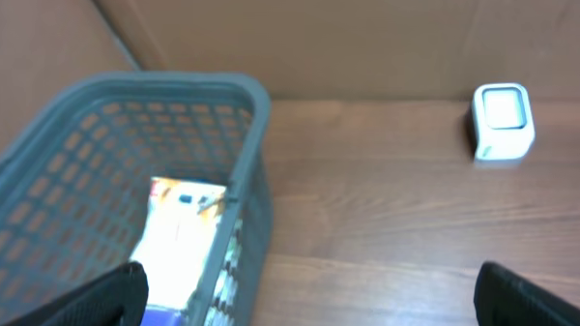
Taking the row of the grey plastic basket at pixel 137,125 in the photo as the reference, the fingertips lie below it.
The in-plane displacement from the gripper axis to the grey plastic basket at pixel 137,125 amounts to 22.7 centimeters left and 6.1 centimeters down.
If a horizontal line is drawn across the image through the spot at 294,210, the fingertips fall below it.
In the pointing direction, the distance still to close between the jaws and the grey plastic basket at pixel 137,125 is 33.3 centimeters.
